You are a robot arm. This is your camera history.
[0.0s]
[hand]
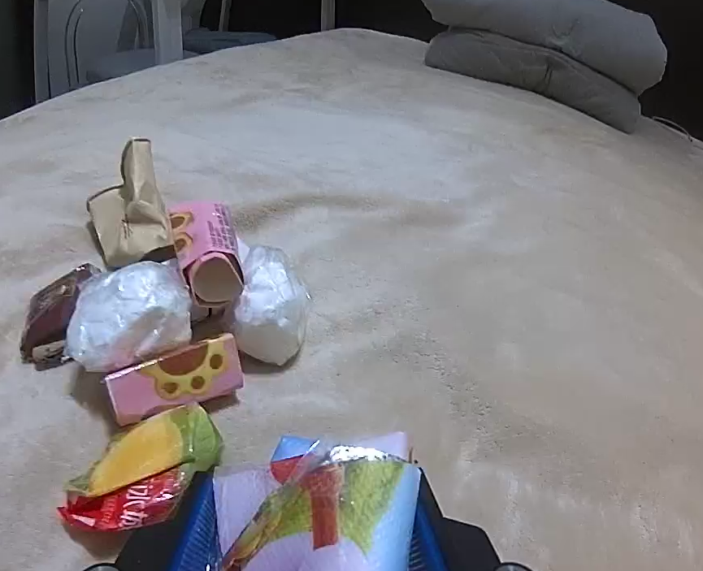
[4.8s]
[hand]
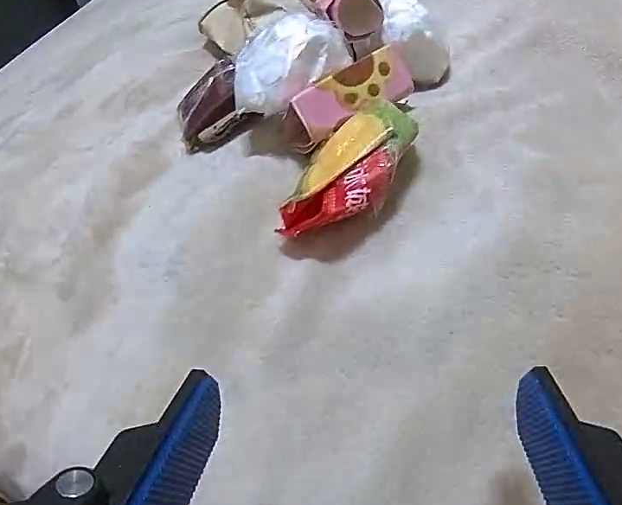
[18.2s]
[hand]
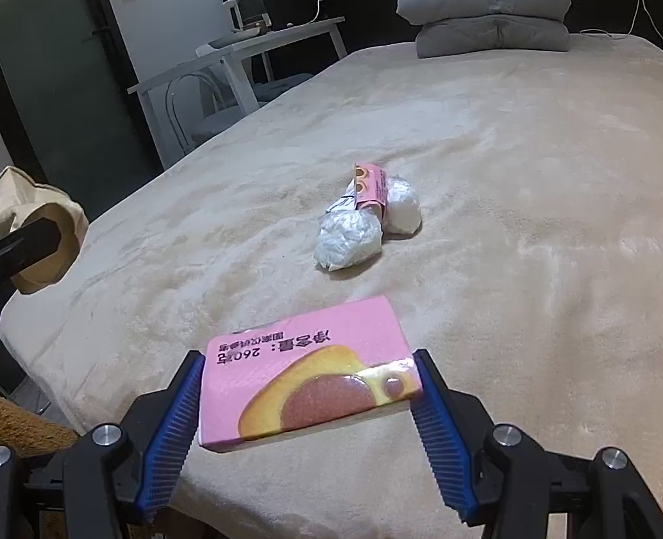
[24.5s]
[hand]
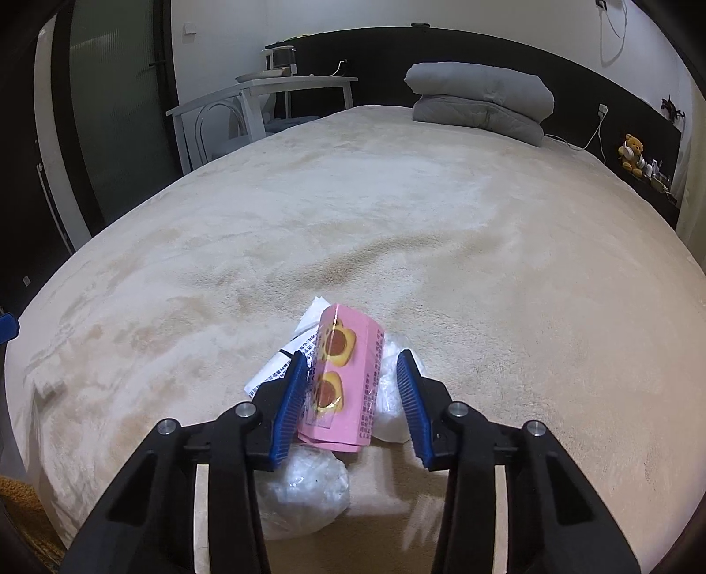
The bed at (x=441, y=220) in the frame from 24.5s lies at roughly 27.9cm from the camera.
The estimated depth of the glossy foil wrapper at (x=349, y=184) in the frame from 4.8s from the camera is 20.3cm.
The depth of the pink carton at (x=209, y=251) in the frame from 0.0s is 23.1cm.
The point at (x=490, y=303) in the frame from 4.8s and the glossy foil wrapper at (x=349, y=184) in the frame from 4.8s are 7.0cm apart.
